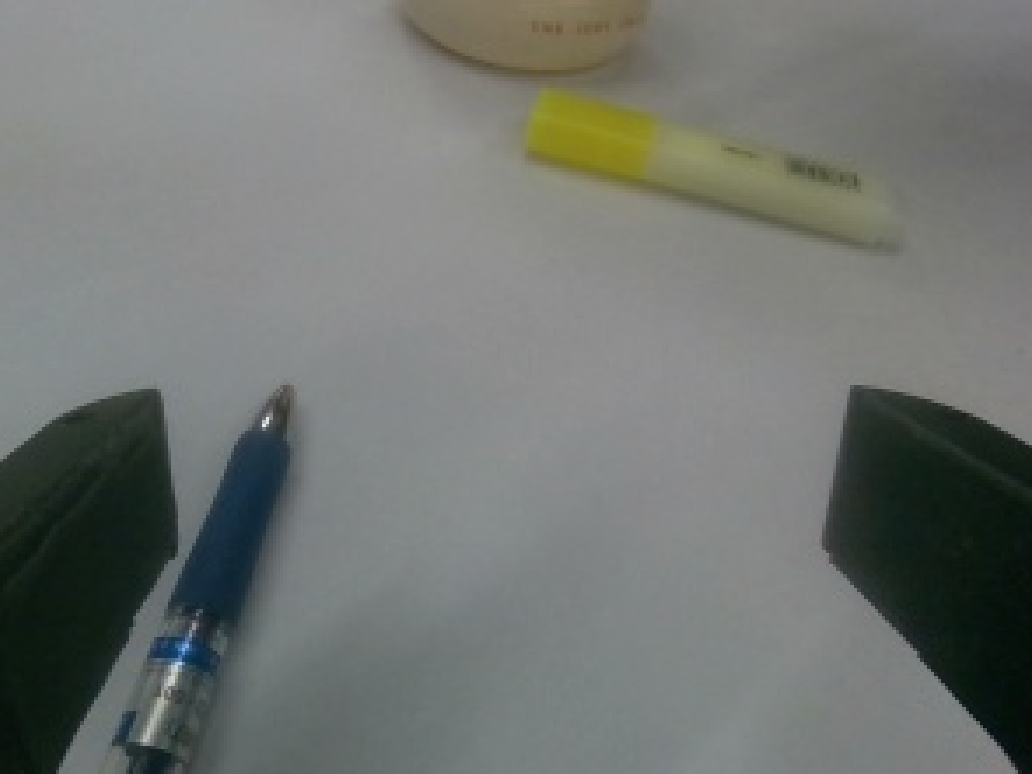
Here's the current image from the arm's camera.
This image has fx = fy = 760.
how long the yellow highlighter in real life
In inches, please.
4.5 inches
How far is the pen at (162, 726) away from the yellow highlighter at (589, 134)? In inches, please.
8.0 inches
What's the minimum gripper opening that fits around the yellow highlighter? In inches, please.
0.8 inches
